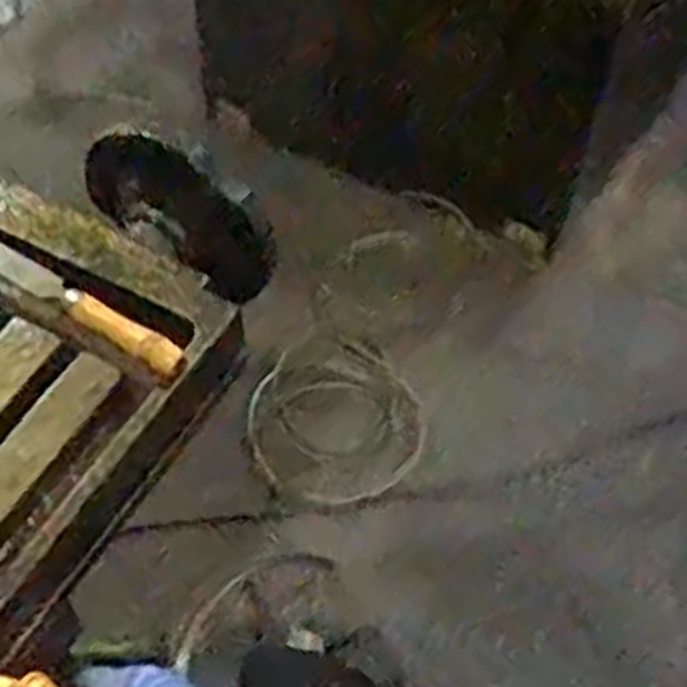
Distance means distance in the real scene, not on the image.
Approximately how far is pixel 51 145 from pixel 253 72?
0.352 meters

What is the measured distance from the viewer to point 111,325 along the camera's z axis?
58.8 centimetres

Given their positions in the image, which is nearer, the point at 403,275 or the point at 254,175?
the point at 403,275

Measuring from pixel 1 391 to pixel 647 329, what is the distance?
82.2 centimetres

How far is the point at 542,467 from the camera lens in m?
1.384

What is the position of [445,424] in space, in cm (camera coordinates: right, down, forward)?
(14.6, 11.8, 148.5)

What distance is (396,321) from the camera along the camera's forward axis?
5.235ft

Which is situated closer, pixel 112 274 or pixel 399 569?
pixel 112 274

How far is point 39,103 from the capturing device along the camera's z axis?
199.5 centimetres

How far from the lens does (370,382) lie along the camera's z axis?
1523 mm

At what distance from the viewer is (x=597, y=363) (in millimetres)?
1296

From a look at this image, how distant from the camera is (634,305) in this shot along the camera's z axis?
47.13 inches

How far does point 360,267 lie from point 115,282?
0.991m

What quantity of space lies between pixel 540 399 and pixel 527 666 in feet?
1.127

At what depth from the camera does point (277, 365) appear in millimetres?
1541

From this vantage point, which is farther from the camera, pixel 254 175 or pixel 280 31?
pixel 254 175

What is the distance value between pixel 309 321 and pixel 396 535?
13.49 inches

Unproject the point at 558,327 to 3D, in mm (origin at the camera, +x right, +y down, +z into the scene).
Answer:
(286, -17, 1401)

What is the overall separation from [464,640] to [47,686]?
904 millimetres

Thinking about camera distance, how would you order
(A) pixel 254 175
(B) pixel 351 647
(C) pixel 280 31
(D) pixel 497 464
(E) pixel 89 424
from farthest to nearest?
(A) pixel 254 175
(C) pixel 280 31
(D) pixel 497 464
(B) pixel 351 647
(E) pixel 89 424

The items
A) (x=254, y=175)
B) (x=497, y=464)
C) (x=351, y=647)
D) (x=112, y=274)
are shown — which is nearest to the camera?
(x=112, y=274)

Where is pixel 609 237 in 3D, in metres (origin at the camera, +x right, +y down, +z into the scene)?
(0.326, -0.126, 1.308)

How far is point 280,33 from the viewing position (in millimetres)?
1654
